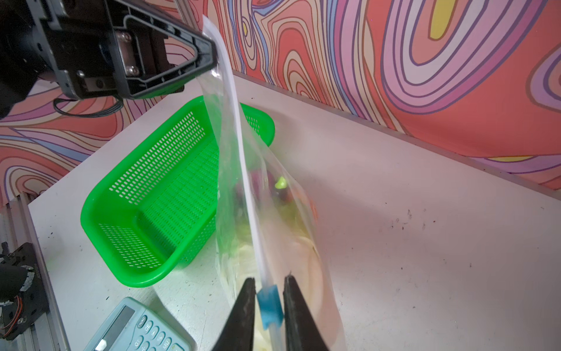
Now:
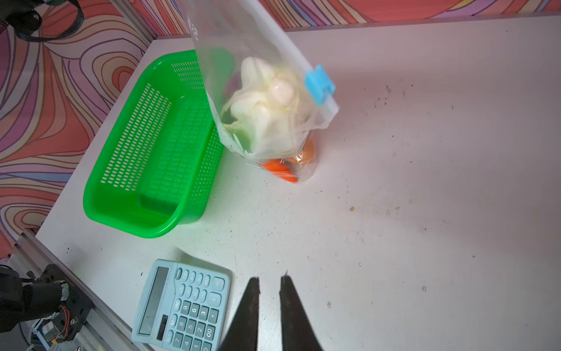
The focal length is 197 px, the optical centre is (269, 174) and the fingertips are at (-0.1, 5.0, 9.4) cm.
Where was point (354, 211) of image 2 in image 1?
[340, 335]
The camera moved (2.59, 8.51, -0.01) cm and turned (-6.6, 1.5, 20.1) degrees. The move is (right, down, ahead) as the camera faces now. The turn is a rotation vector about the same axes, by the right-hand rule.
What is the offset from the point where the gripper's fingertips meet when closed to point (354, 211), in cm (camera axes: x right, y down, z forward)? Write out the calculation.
Same point in image 1: (340, 335)
Lens distortion: small, but non-square pixels can throw off triangulation
Estimated depth ≈ 31.4 cm
Right of the camera ≈ 13.6 cm
Down from the camera ≈ 5.4 cm
Offset = (right, down, depth) - fingertips = (13.6, 5.4, 31.4) - (-0.1, 5.0, 9.4) = (13.7, 0.4, 22.0) cm
If I closed now, would that point be between the fingertips? no
